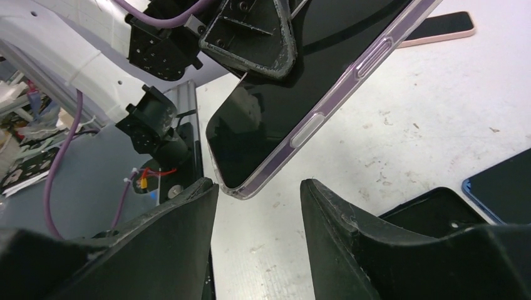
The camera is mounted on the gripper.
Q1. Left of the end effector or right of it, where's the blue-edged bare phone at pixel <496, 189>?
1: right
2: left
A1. 1

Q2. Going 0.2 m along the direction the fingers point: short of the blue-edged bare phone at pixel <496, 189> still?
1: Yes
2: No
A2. 2

